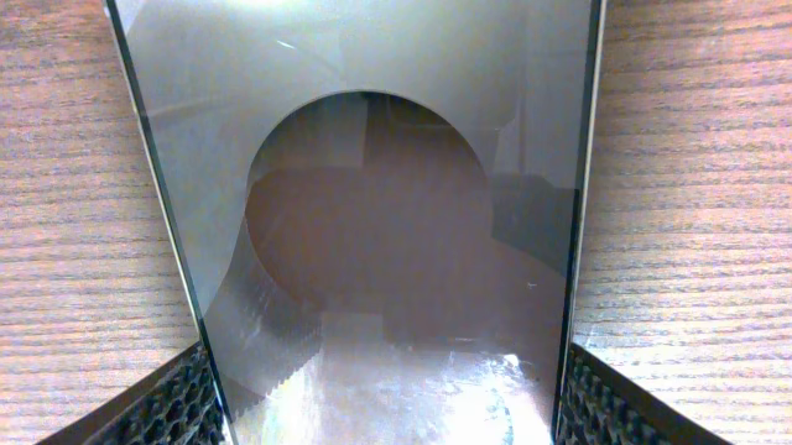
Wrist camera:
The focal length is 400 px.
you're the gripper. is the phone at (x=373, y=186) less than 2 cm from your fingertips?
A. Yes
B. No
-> B. No
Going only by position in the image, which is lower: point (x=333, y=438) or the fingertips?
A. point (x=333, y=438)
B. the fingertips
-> A. point (x=333, y=438)
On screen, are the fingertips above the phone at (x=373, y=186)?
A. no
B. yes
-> A. no
